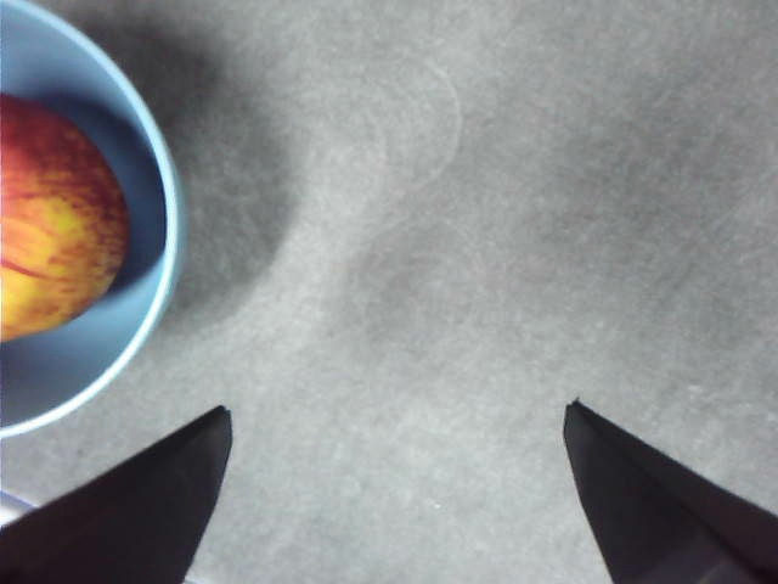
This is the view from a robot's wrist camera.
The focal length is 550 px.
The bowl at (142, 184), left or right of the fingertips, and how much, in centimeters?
9.1 centimeters to the left
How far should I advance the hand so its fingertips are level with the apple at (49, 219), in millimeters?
~34 millimeters
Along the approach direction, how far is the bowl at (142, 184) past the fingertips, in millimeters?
~90 millimeters
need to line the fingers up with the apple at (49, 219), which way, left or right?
left
